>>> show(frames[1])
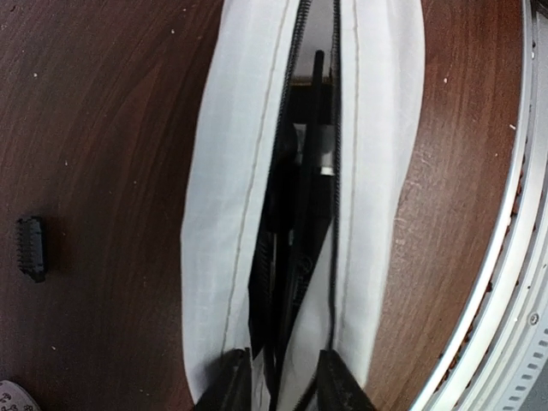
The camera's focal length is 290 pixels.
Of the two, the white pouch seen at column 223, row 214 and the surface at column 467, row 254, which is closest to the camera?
white pouch seen at column 223, row 214
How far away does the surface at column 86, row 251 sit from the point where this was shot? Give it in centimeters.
17.9
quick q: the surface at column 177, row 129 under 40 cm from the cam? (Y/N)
Y
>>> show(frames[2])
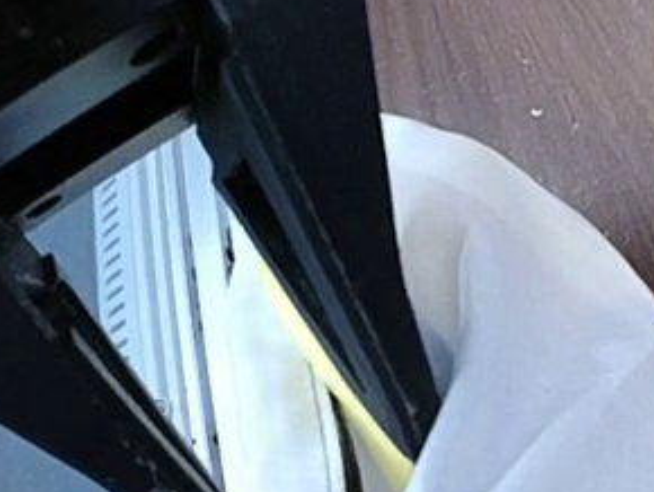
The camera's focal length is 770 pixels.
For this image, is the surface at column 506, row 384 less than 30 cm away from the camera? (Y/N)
Y
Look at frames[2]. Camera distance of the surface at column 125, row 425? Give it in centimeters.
9.5
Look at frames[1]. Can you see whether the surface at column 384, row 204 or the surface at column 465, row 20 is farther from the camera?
surface at column 465, row 20
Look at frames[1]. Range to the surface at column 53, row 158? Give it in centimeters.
18.1
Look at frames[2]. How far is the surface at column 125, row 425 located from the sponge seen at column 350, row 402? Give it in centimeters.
3.6
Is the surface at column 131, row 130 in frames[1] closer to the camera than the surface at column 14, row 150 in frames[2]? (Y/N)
N
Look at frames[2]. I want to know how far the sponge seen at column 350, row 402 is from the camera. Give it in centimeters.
11.5
